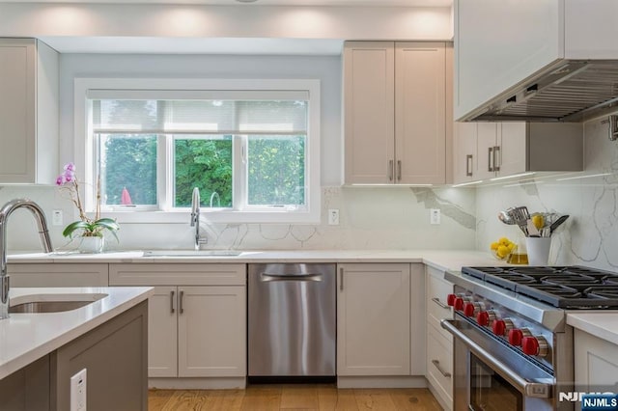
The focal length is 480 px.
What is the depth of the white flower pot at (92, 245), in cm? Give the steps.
Edge pixels: (78, 245), (104, 245)
Real span ≈ 18.1 cm
Apparent span = 104 - 78 = 26 px
Distance from the camera = focal length * real span / apparent span = 480 * 18.1 / 26 = 334.2 cm
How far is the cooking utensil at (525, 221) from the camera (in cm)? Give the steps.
Edge pixels: (517, 206), (531, 236)
Real span ≈ 18.1 cm
Apparent span = sqrt((531 - 517)^2 + (236 - 206)^2) = 33 px
Distance from the camera = focal length * real span / apparent span = 480 * 18.1 / 33 = 263.3 cm
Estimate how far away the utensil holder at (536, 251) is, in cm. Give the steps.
Edge pixels: (538, 236), (538, 266)
Real span ≈ 15.0 cm
Apparent span = 266 - 236 = 30 px
Distance from the camera = focal length * real span / apparent span = 480 * 15.0 / 30 = 240.0 cm
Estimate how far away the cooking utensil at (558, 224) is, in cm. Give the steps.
Edge pixels: (549, 235), (569, 215)
Real span ≈ 14.1 cm
Apparent span = sqrt((569 - 549)^2 + (235 - 215)^2) = 28 px
Distance from the camera = focal length * real span / apparent span = 480 * 14.1 / 28 = 241.7 cm
